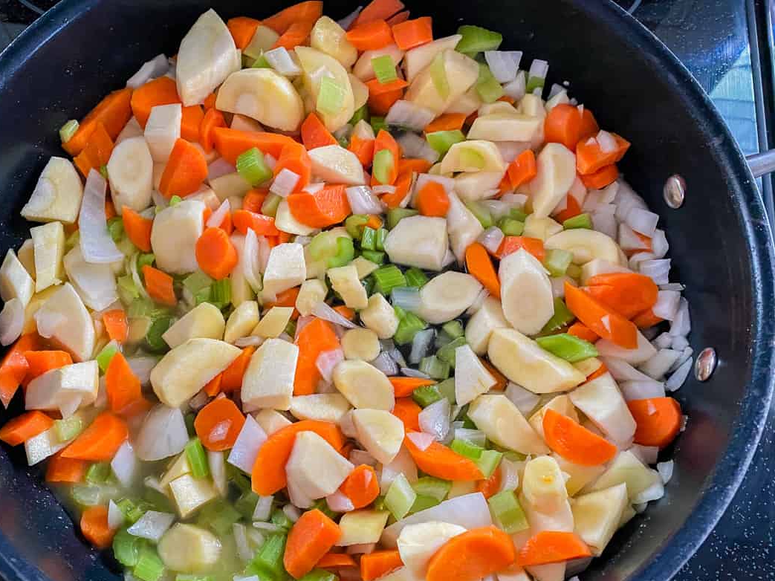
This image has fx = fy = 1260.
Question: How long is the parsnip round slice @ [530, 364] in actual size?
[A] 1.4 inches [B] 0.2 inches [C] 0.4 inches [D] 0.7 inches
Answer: A

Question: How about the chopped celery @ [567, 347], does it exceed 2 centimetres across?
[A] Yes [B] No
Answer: B

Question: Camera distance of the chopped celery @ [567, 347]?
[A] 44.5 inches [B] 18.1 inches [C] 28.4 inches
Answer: B

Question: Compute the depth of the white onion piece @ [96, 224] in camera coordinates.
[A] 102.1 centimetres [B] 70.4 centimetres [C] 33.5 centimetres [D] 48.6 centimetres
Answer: D

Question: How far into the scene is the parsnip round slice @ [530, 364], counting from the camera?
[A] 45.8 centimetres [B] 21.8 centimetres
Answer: A

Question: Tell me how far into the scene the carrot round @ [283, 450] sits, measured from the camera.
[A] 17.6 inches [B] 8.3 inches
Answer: A

